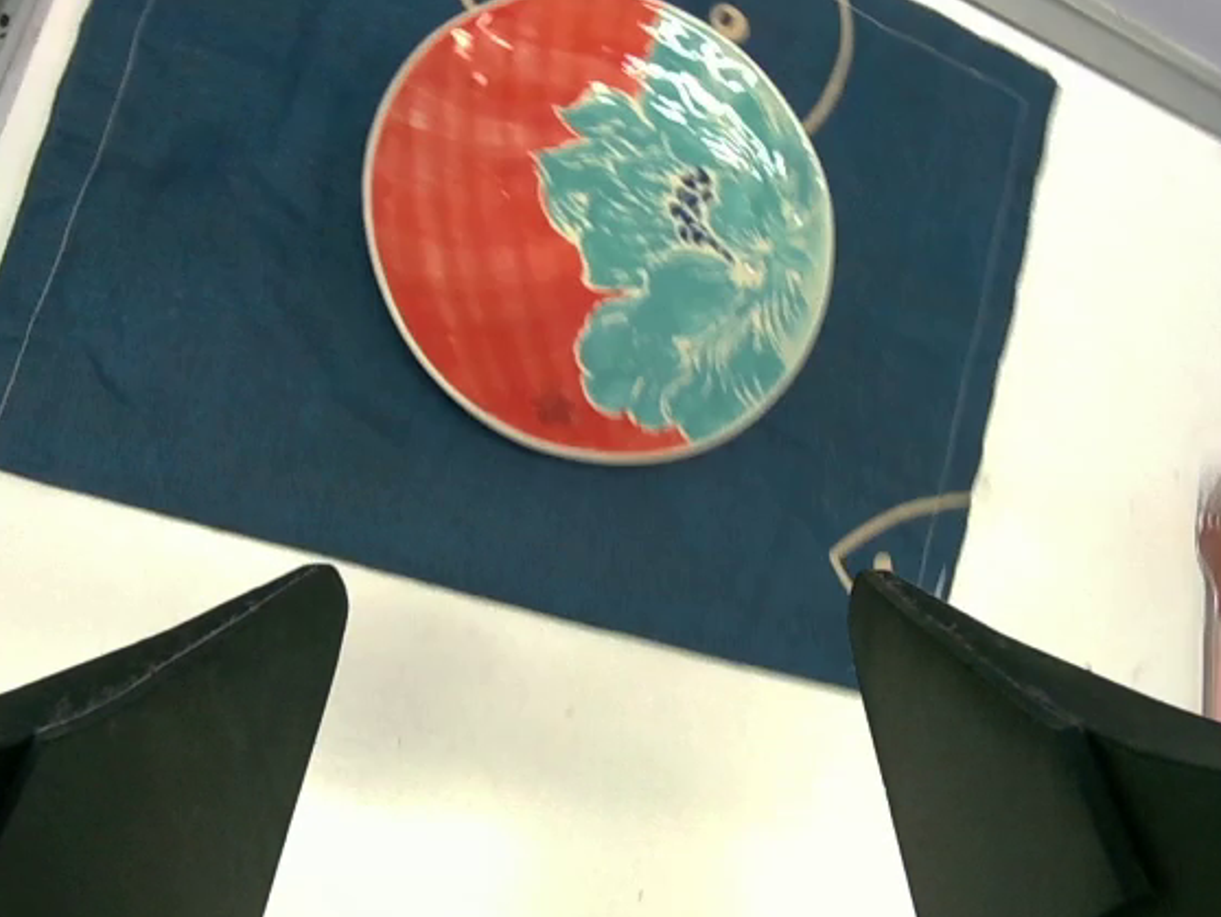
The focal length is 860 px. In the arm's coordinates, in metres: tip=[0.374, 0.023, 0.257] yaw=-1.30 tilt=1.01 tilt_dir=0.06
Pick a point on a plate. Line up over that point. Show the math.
Plate: pixel (598, 219)
Going straight down, the gripper lands at: (447, 571)
Offset right in the image ≈ 0.064 m
Offset up in the image ≈ 0.162 m
Image right, in the arm's axes = (cos(yaw), sin(yaw)) = (cos(-1.30), sin(-1.30)) = (0.267, -0.964)
Image up, in the arm's axes = (-sin(yaw), cos(yaw)) = (0.964, 0.267)
Move = offset right · image right + offset up · image up = 0.064 · (0.267, -0.964) + 0.162 · (0.964, 0.267) = (0.173, -0.018) m
New position = tip + move = (0.374, 0.023) + (0.173, -0.018) = (0.547, 0.005) m
Length of the move = √(0.173² + (-0.018)²) = 0.174 m
Lined up before the move (within 0.02 m)? 0.174 ≥ 0.02, so no
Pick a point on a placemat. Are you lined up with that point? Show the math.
Placemat: pixel (158, 320)
Going straight down, the gripper lands at: (447, 571)
Offset right in the image ≈ -0.120 m
Offset up in the image ≈ 0.102 m
Image right, in the arm's axes = (cos(yaw), sin(yaw)) = (cos(-1.30), sin(-1.30)) = (0.267, -0.964)
Image up, in the arm's axes = (-sin(yaw), cos(yaw)) = (0.964, 0.267)
Move = offset right · image right + offset up · image up = -0.120 · (0.267, -0.964) + 0.102 · (0.964, 0.267) = (0.066, 0.143) m
New position = tip + move = (0.374, 0.023) + (0.066, 0.143) = (0.440, 0.166) m
Length of the move = √(0.066² + 0.143²) = 0.157 m
Lined up (within 0.02 m)? 0.157 ≥ 0.02, so no
